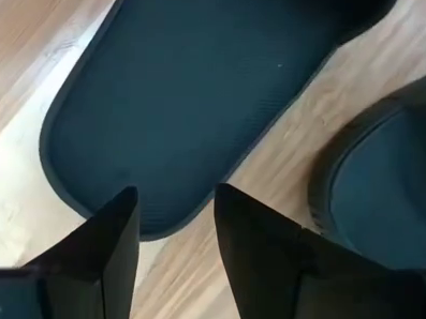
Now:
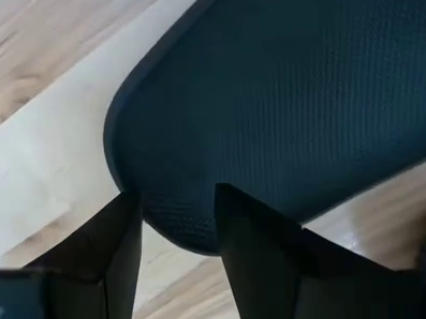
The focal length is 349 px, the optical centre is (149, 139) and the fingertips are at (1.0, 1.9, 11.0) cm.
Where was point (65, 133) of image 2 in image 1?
[9, 182]
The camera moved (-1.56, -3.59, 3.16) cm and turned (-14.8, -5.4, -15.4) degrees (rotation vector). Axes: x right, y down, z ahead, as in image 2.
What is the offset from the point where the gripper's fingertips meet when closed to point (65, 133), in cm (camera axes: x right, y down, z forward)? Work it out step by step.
In image 1: (9, 182)
Lens distortion: small
Corrected for the turn = (9, 182) rotated by (14.8, 5.4, 15.4) degrees = (50, 59)
Parallax in y = 59 - 133 = -74 px
Pixels from centre = 59 - 139 = -80 px
Depth = (focal length × move down - pixels from centre × move ahead) / parallax = (349 × (-3.59) - (-80) × 3.16) / (-74) = (-1252.91 - (-252.8)) / (-74) = -1000.11 / (-74) = 13.5 cm
Right of the camera = (x - centre x) × depth / focal length = (65 - 149) × 13.5 / 349 = -3.2 cm
Down from the camera = (y - centre y) × depth / focal length = (133 - 139) × 13.5 / 349 = -0.2 cm
From the fingertips = (right, down, depth) - fingertips = (-3.2, -0.2, 13.5) - (1.0, 1.9, 11.0) = (-4.2, -2.1, 2.5) cm
Is that point where the fingertips would close? no
